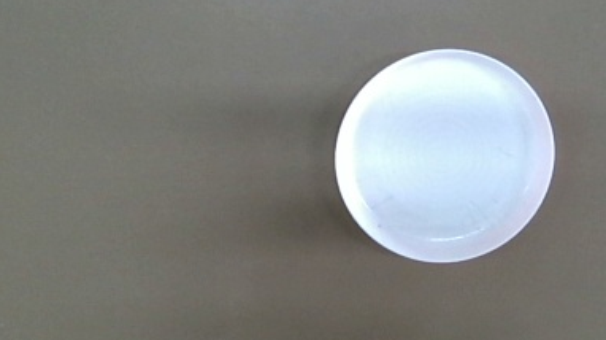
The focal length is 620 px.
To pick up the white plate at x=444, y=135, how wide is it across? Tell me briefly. Around 18.5 cm, I'd say.
